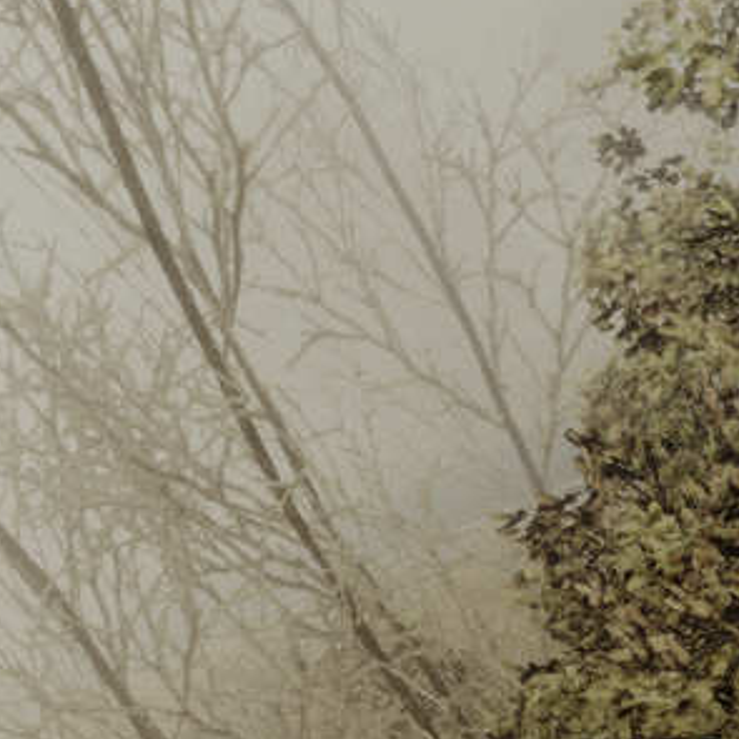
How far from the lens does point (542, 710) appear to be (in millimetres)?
5133

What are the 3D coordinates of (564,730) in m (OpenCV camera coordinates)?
(1.36, 2.51, 5.19)

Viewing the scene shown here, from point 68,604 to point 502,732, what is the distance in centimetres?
352

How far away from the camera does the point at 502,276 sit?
9804mm

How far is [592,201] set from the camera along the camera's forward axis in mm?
9363

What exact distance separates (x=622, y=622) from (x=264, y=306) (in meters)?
35.0

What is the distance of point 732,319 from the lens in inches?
168

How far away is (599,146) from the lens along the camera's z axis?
6.78 m

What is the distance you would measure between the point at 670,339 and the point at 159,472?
3028 millimetres

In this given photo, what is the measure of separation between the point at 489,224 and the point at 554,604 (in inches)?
237

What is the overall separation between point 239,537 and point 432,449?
24.7m

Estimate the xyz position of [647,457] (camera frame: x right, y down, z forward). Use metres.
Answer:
(1.74, 0.59, 5.03)

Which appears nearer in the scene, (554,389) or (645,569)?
(645,569)

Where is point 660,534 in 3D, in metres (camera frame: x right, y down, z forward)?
(1.56, 0.91, 4.21)

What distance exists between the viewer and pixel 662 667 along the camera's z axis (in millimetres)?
4917

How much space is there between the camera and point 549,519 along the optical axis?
207 inches

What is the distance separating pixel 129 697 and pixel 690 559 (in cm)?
442
